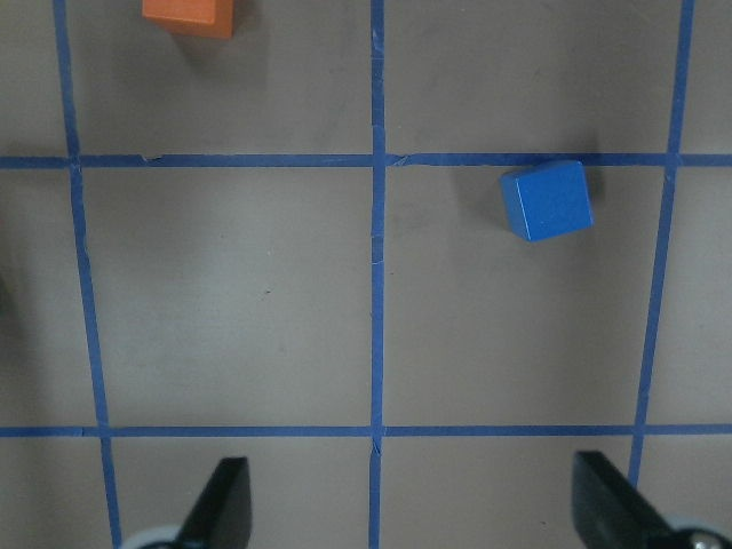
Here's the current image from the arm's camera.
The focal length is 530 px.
Question: I need to point straight at the block at (544, 197). How much left/right, how much up/down?
(A) left by 11.4 centimeters, then up by 9.1 centimeters
(B) right by 11.4 centimeters, then down by 9.1 centimeters
(C) left by 11.4 centimeters, then down by 9.1 centimeters
(D) right by 11.4 centimeters, then up by 9.1 centimeters
Answer: (D) right by 11.4 centimeters, then up by 9.1 centimeters

Question: how far in front of the tool tip is the block at (544, 197), along the approach
(A) 23.6 centimeters
(B) 16.0 centimeters
(C) 7.3 centimeters
(D) 10.8 centimeters
Answer: (A) 23.6 centimeters

